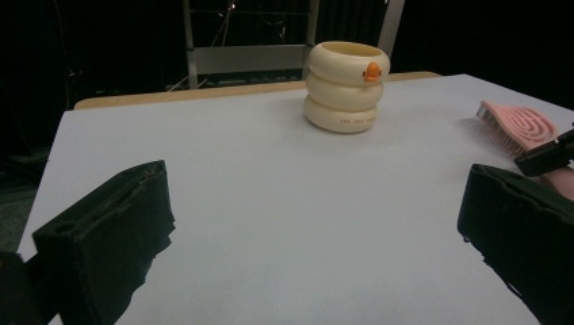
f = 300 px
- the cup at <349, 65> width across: 9.8 centimeters
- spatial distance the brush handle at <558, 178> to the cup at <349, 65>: 24.2 centimeters
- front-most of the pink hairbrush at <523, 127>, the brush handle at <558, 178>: the brush handle
